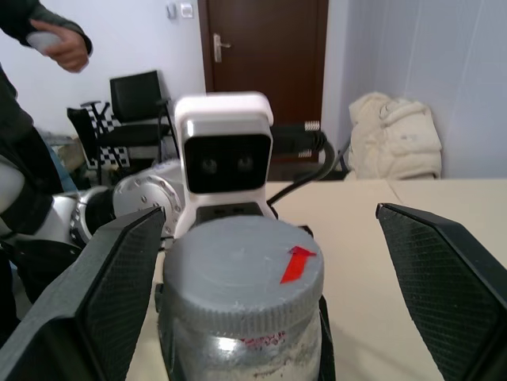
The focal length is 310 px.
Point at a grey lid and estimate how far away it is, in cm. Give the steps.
Position in the image: (224, 269)
Opposite edges: (164, 277), (323, 277)
Size in pixels = 323 - 164 = 159 px
Real size: about 4.5 cm
Distance = focal length * real size / size in pixels = 310 * 4.5 / 159 = 8.8 cm
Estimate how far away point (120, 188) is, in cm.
29.3
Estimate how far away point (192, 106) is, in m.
0.142
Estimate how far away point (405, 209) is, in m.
0.091
